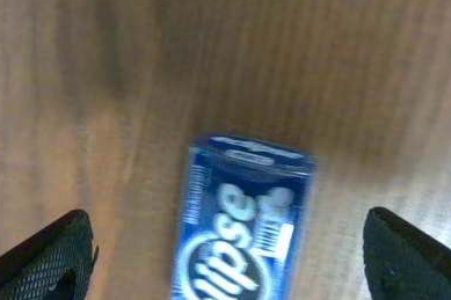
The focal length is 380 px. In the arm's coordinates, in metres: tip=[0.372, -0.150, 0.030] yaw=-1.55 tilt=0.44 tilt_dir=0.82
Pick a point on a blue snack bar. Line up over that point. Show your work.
Blue snack bar: pixel (245, 195)
Where the gripper would land: (242, 211)
Gap right in the picture ≈ 0.000 m
Gap up in the picture ≈ 0.005 m
Picture right, in the arm's axes = (cos(yaw), sin(yaw)) = (cos(-1.55), sin(-1.55)) = (0.021, -1.000)
Picture up, in the arm's axes = (-sin(yaw), cos(yaw)) = (1.000, 0.021)
Move = gap right × picture right + gap up × picture up = 0.000 × (0.021, -1.000) + 0.005 × (1.000, 0.021) = (0.005, 0.000) m
New position = tip + move = (0.372, -0.150) + (0.005, 0.000) = (0.377, -0.150) m
Distance to move = √(0.005² + 0.000²) = 0.005 m
Already lined up (within 0.02 m)? 0.005 < 0.02, so yes
